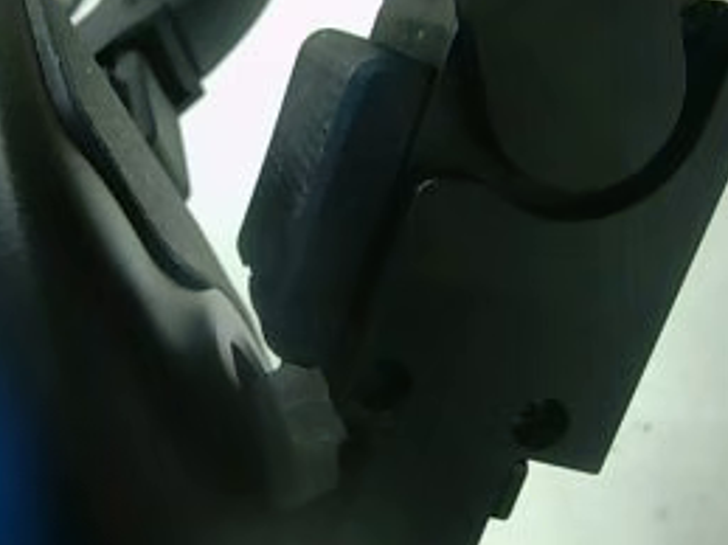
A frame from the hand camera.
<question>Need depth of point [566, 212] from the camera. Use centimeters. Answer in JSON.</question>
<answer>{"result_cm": 8}</answer>
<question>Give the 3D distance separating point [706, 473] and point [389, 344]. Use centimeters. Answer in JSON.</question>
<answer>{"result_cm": 14}</answer>
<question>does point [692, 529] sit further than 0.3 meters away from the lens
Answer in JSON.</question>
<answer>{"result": false}</answer>
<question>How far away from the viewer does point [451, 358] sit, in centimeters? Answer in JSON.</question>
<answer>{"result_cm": 8}</answer>
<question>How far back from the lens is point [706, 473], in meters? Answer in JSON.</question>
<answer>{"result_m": 0.20}</answer>
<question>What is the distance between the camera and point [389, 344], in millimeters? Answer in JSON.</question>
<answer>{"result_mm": 78}</answer>
